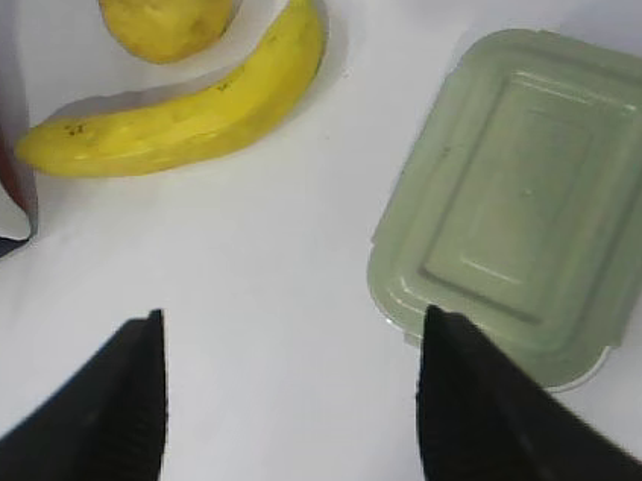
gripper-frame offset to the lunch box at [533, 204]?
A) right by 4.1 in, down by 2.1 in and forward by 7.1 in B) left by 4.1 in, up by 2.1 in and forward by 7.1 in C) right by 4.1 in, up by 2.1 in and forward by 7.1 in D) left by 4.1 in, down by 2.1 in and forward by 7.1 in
A
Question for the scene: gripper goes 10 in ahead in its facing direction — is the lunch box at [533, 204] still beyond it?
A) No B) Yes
A
